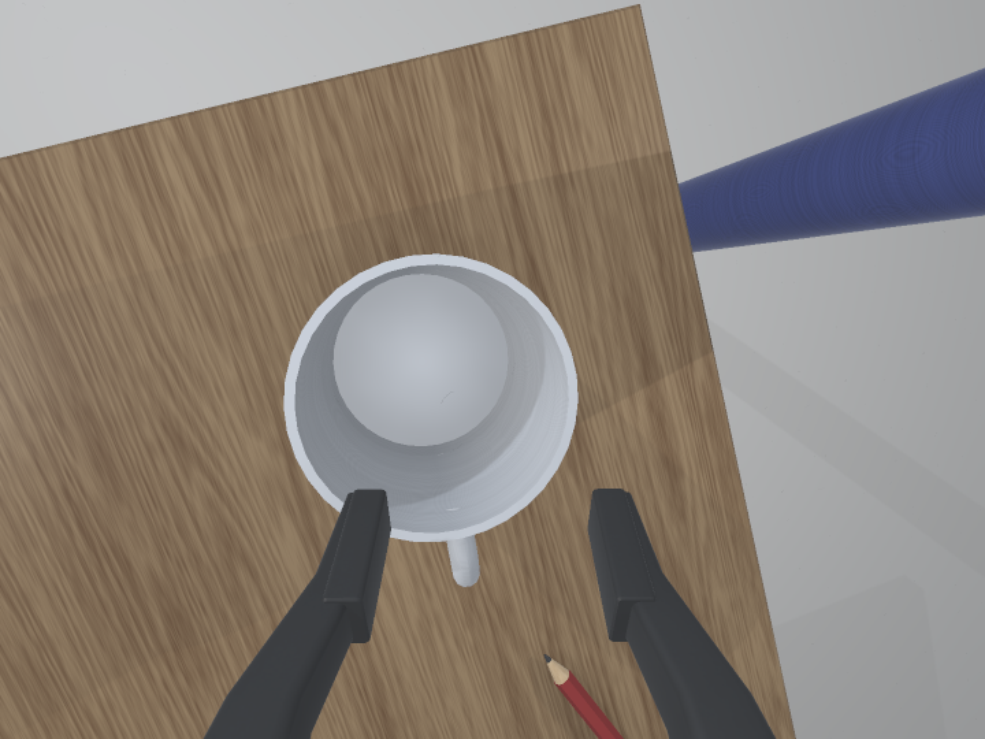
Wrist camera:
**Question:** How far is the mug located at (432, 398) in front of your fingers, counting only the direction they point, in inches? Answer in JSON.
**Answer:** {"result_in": 4.3}

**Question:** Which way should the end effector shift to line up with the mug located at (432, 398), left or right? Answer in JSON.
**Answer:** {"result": "left"}

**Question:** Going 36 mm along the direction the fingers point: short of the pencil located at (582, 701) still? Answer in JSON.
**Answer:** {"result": true}

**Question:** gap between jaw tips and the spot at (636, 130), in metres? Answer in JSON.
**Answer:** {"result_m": 0.206}

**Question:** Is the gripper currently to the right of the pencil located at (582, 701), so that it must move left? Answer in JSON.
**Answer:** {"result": false}

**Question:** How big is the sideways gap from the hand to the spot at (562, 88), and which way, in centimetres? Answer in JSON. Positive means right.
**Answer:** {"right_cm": 3.5}

